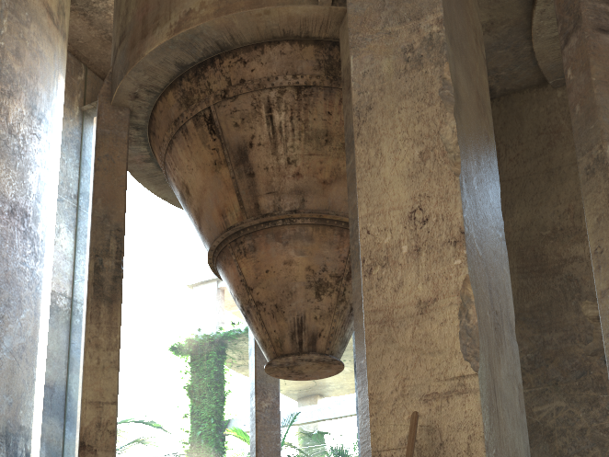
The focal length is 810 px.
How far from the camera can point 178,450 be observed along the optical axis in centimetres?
2302

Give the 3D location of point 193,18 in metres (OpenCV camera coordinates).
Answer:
(-1.01, -1.86, 7.84)

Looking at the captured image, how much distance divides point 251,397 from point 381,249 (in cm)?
576

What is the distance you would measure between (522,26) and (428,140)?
372 cm

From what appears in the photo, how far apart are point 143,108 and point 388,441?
5578mm

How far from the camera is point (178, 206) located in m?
10.6

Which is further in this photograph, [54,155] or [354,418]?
[354,418]

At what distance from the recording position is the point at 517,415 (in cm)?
481

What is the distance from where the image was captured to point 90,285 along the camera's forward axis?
776cm

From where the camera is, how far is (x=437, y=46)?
516 centimetres

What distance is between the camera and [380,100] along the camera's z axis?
5.19 metres

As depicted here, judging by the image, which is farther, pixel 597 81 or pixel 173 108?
pixel 173 108

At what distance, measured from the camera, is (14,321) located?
10.2 metres

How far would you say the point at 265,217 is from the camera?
7.98 m

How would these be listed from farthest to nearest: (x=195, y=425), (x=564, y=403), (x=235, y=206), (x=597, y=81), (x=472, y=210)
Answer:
1. (x=195, y=425)
2. (x=235, y=206)
3. (x=564, y=403)
4. (x=597, y=81)
5. (x=472, y=210)

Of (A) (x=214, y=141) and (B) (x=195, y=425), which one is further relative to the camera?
(B) (x=195, y=425)

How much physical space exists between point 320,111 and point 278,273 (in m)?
1.57

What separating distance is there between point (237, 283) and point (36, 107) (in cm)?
516

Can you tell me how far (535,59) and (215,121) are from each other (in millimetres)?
3233

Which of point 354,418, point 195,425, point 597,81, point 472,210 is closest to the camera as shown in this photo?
point 472,210

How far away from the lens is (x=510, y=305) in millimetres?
5275

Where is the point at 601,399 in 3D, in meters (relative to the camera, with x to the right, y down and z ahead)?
(2.68, 1.53, 7.18)

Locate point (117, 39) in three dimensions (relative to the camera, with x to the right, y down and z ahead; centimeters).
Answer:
(-194, -191, 889)
